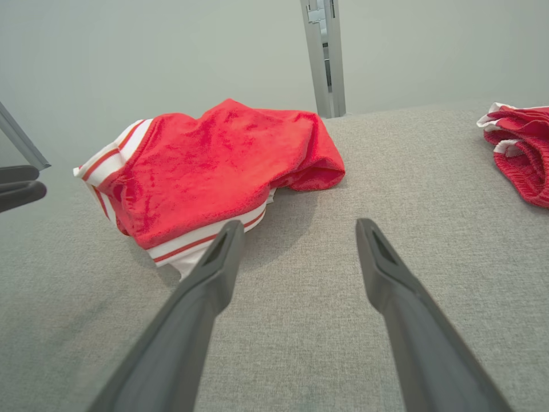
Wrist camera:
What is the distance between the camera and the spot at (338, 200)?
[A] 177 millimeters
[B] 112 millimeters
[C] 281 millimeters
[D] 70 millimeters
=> C
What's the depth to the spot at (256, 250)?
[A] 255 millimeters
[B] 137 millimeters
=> A
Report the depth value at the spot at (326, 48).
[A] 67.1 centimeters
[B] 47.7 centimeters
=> A
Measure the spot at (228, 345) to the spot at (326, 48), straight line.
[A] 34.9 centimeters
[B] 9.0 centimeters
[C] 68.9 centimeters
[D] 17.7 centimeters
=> C
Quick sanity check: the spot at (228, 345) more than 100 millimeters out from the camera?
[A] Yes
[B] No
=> A
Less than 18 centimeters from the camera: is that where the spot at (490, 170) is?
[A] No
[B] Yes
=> A
